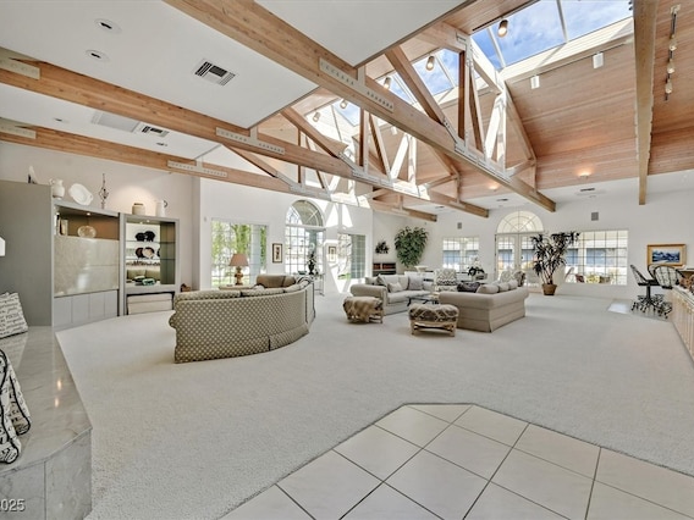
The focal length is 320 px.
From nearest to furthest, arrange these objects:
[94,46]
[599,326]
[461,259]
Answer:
[94,46], [599,326], [461,259]

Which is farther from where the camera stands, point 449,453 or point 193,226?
point 193,226

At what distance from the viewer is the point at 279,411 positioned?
2.54 metres

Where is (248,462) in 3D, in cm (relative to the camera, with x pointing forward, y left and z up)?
(192, 59, -121)

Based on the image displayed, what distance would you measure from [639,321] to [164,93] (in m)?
8.82

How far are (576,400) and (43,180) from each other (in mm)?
9030

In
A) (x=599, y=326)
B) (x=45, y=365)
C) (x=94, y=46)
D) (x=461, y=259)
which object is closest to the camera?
(x=45, y=365)

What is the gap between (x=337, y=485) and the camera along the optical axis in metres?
1.74

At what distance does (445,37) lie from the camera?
16.2 ft

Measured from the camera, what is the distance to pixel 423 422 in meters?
2.39

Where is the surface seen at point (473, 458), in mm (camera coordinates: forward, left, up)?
(1967, -775, -1215)

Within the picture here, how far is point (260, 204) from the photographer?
353 inches

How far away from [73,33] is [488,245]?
41.5ft

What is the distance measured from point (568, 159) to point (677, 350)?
6300 millimetres

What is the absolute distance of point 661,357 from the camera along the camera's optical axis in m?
3.96

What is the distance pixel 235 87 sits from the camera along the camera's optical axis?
3.84m

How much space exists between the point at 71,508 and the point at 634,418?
3605 mm

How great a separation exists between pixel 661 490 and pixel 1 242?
5182 millimetres

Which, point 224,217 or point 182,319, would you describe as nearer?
point 182,319

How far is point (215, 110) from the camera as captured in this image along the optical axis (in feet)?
14.8

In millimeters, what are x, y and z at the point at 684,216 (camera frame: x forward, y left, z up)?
(9065, -9534, 1221)

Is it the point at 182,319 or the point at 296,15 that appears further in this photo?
the point at 182,319

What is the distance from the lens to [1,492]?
4.14 feet
